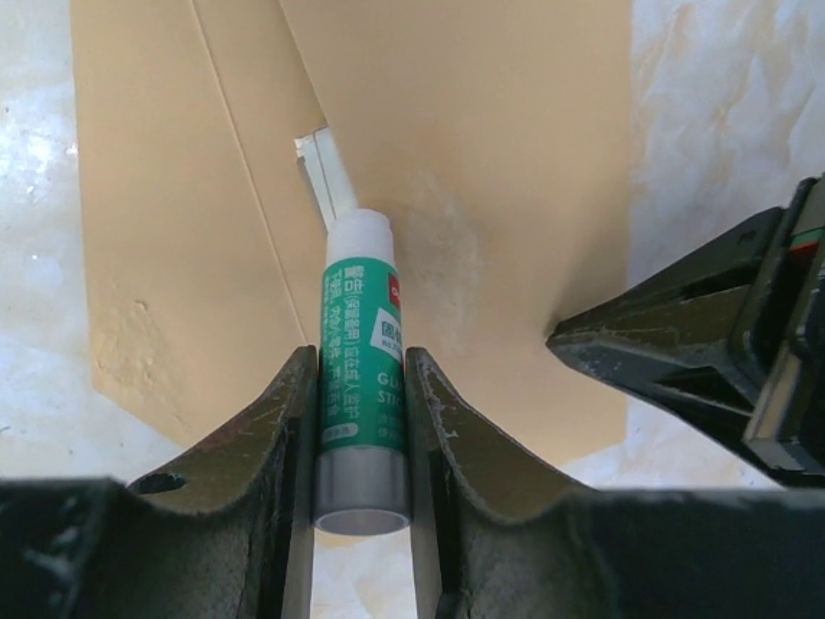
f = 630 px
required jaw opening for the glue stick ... 0.017 m
